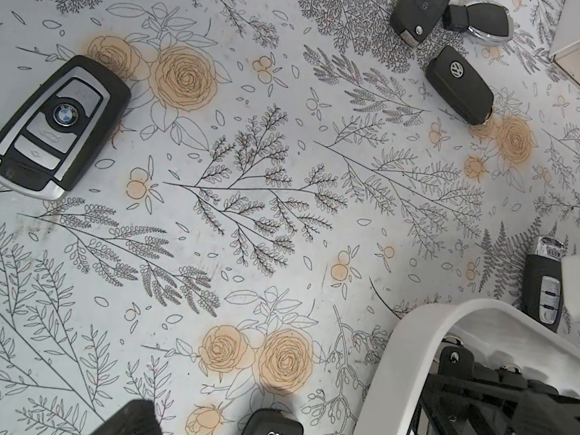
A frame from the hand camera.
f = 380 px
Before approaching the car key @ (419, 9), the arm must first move 3 inches right and 3 inches up.
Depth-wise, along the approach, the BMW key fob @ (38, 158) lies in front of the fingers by 5 inches.
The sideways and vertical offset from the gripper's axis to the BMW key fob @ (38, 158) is 6 inches left and 1 inch up.
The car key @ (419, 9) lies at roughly 11 inches from the camera.
